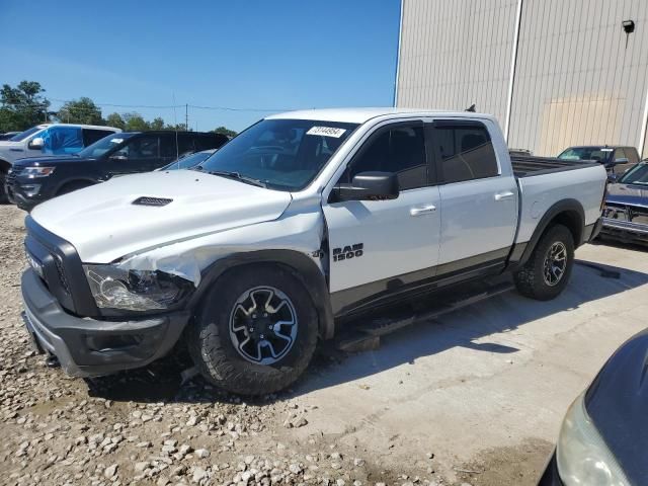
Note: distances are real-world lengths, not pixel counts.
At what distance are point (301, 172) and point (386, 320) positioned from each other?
1.43 meters

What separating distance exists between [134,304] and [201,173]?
59.5 inches

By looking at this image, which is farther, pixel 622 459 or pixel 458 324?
pixel 458 324

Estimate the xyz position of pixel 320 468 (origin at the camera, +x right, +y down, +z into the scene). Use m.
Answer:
(-0.02, 1.21, 2.78)

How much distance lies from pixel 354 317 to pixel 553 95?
1772 cm

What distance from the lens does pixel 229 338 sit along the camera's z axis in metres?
3.20

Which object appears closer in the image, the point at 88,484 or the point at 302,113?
the point at 88,484

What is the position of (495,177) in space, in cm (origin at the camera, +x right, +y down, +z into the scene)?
(158, -60, 475)

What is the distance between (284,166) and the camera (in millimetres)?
3895

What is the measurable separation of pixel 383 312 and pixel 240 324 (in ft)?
5.26

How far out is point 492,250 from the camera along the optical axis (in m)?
4.79

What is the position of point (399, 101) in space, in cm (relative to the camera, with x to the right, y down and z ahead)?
(354, -663, 2431)

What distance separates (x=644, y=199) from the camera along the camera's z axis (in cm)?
804

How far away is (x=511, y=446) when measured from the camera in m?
3.09

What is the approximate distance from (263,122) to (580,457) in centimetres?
380

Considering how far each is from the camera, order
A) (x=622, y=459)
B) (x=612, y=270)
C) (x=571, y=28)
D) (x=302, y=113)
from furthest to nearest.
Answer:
1. (x=571, y=28)
2. (x=612, y=270)
3. (x=302, y=113)
4. (x=622, y=459)

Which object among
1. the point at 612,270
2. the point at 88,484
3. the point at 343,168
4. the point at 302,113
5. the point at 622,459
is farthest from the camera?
the point at 612,270

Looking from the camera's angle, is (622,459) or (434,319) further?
(434,319)

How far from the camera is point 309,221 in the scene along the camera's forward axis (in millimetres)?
3439

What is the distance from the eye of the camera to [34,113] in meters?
37.2

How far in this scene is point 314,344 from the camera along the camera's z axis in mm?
3561

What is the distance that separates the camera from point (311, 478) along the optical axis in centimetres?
270

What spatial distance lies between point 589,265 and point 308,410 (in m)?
5.61
